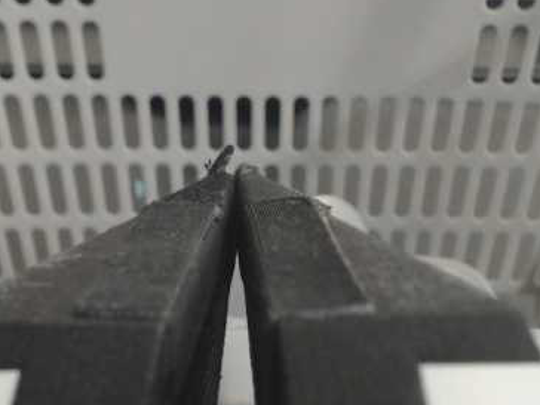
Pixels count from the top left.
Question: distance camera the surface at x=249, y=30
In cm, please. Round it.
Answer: Looking through the camera, the surface at x=249, y=30 is about 49cm away.

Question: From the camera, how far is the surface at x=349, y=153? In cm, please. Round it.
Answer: The camera is separated from the surface at x=349, y=153 by 55cm.

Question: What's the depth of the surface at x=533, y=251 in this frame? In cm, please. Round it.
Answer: The range from the camera to the surface at x=533, y=251 is 60cm.

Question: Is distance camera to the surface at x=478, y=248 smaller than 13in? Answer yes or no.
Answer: No.

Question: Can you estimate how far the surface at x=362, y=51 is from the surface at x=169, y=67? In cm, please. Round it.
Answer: A straight line from the surface at x=169, y=67 to the surface at x=362, y=51 would be 10cm long.

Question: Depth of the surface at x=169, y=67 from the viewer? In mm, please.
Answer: The distance from the camera to the surface at x=169, y=67 is 499mm.

